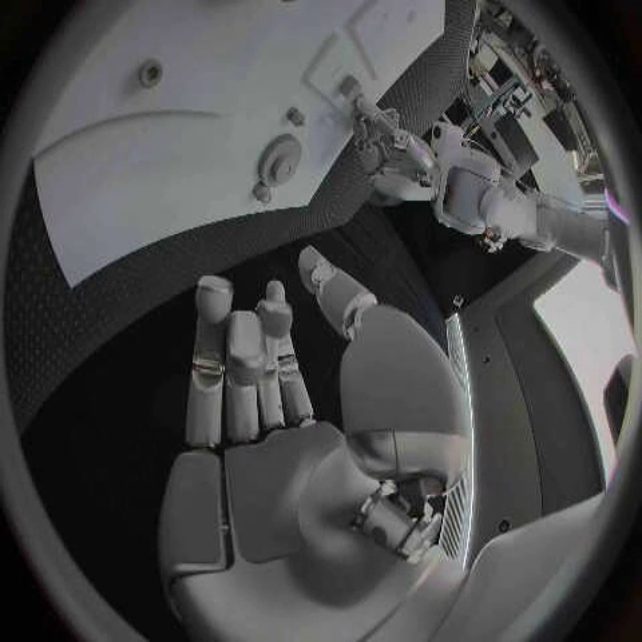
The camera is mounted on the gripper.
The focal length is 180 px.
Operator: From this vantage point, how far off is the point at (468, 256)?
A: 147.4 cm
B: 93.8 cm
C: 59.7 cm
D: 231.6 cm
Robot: D
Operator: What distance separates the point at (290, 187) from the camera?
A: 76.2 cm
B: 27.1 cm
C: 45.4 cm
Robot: B
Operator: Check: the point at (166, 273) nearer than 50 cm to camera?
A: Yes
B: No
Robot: A
